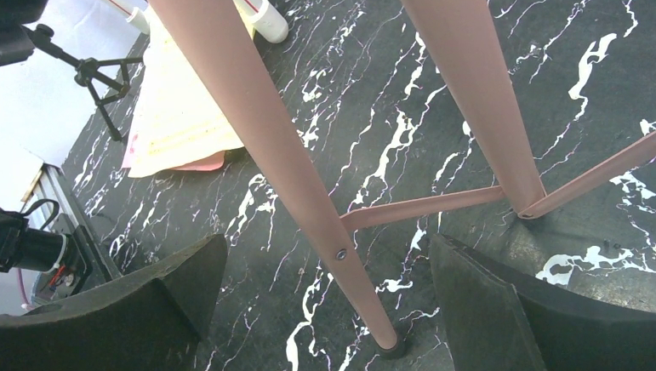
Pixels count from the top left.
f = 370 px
Which object has the greater depth, point (72, 131) or point (572, 52)? Format: JSON
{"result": "point (72, 131)"}
Point (561, 88) and point (610, 268): which one is nearer to the camera? Format: JSON
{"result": "point (610, 268)"}
How far away does point (344, 84) sit from the point where this was shot (centimeters)? Format: JSON
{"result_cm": 38.0}
Estimate depth: point (82, 297). (in centimeters) Format: JSON
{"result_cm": 8.4}
Distance of point (250, 14) from camera < 25 cm? Format: JSON
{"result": false}
